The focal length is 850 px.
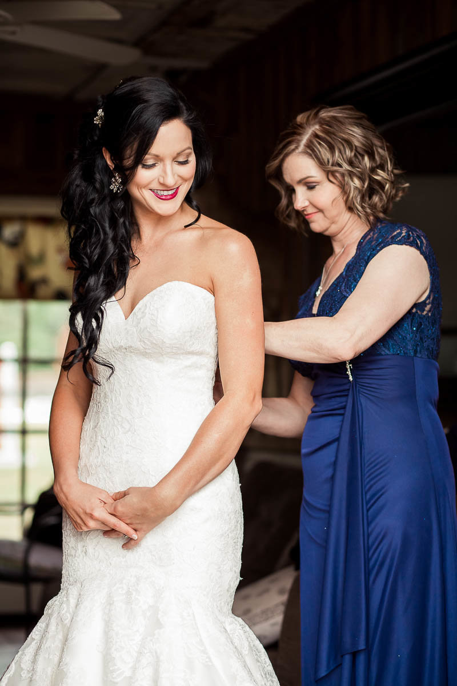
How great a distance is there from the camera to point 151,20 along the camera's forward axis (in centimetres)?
498

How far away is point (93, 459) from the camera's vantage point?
2018 mm

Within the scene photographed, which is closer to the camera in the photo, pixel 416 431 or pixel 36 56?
pixel 416 431

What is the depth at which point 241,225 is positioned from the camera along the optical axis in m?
5.58

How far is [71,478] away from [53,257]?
5.27 m

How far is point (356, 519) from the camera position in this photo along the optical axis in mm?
2125

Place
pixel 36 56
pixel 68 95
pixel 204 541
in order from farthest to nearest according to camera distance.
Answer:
pixel 68 95, pixel 36 56, pixel 204 541

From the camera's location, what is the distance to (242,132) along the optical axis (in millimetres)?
5605

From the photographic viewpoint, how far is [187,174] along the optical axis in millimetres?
1964

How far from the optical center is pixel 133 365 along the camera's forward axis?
1.97 m

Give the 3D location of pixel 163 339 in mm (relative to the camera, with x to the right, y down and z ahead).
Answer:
(-144, -8, 1904)

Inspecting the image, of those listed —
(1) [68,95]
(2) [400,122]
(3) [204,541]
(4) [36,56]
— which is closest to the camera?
(3) [204,541]

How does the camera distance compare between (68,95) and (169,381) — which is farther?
(68,95)

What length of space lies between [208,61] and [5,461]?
11.7ft

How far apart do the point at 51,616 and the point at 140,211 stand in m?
0.98

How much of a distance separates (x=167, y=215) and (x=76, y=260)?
0.26 m

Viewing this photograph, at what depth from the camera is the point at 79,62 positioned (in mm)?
5801

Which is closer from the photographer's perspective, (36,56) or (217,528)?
(217,528)

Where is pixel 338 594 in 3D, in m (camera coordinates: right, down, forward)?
(0.28, 0.64, 2.17)

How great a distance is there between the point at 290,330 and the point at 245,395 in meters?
0.33

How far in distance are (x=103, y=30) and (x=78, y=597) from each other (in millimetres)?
4085

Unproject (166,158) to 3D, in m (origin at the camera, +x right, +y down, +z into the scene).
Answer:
(-0.14, -0.41, 1.92)

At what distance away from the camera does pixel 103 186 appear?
2.09 meters
